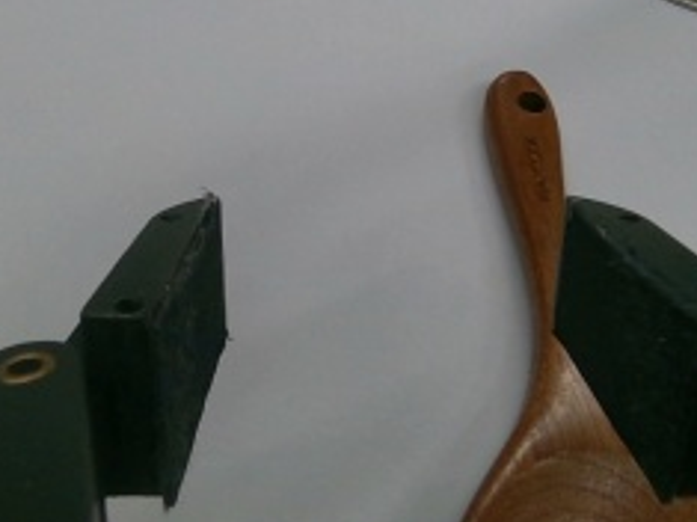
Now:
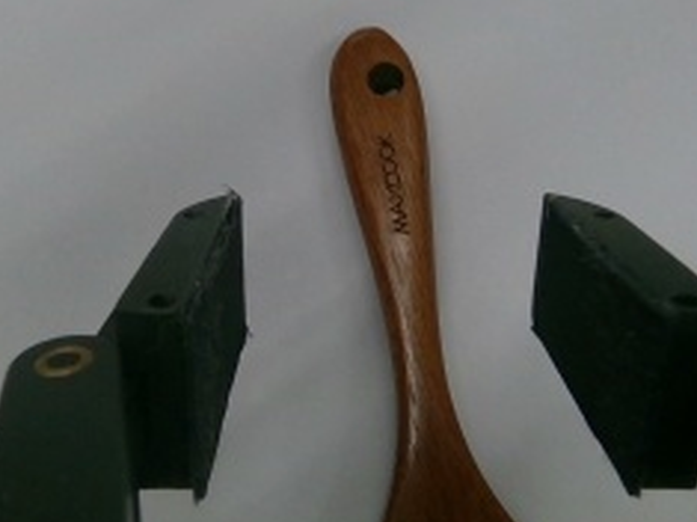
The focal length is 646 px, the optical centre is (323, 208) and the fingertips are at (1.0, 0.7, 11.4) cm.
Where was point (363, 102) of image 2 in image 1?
[514, 112]
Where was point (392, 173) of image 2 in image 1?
[537, 161]
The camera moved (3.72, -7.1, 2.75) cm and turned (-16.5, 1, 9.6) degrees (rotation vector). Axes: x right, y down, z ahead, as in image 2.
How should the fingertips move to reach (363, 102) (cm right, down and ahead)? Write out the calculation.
Same point in image 1: (514, 112)
Lens distortion: small
Without the rotation = (514, 112) rotated by (16.5, -1, -9.6) degrees = (483, -125)
Shift in y = -125 - 102 = -227 px
Pixels from centre = -125 - 208 = -333 px
Depth = (focal length · move down - pixels from centre · move ahead) / shift = (646 · (-7.1) - (-333) · 2.75) / (-227) = (-4586.6 - (-915.75)) / (-227) = -3670.85 / (-227) = 16.2 cm
Right of the camera = (x - centre x) · depth / focal length = (363 - 323) · 16.2 / 646 = 1.0 cm
Down from the camera = (y - centre y) · depth / focal length = (102 - 208) · 16.2 / 646 = -2.7 cm
From the fingertips = (right, down, depth) - fingertips = (1.0, -2.7, 16.2) - (1.0, 0.7, 11.4) = (0.0, -3.4, 4.8) cm
If I closed now, would that point be between the fingertips? no
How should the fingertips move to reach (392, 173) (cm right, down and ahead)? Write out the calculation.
Same point in image 1: (537, 161)
Lens distortion: small
Without the rotation = (537, 161) rotated by (16.5, -1, -9.6) degrees = (512, -72)
Shift in y = -72 - 173 = -245 px
Pixels from centre = -72 - 208 = -280 px
Depth = (focal length · move down - pixels from centre · move ahead) / shift = (646 · (-7.1) - (-280) · 2.75) / (-245) = (-4586.6 - (-770)) / (-245) = -3816.6 / (-245) = 15.6 cm
Right of the camera = (x - centre x) · depth / focal length = (392 - 323) · 15.6 / 646 = 1.7 cm
Down from the camera = (y - centre y) · depth / focal length = (173 - 208) · 15.6 / 646 = -0.8 cm
From the fingertips = (right, down, depth) - fingertips = (1.7, -0.8, 15.6) - (1.0, 0.7, 11.4) = (0.7, -1.5, 4.2) cm
If I closed now, would that point be between the fingertips? no
